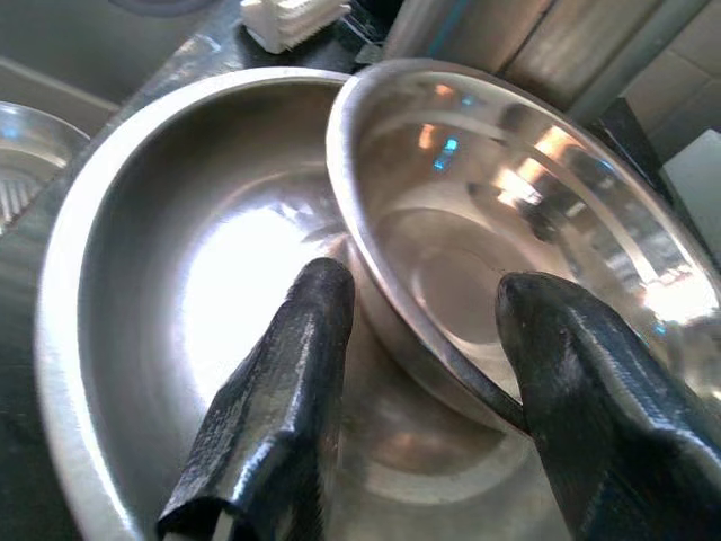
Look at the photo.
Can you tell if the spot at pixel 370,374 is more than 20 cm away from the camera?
No.
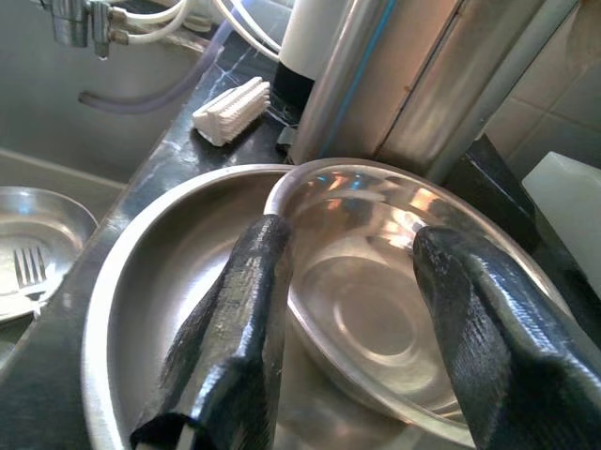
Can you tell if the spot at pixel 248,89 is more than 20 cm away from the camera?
Yes.
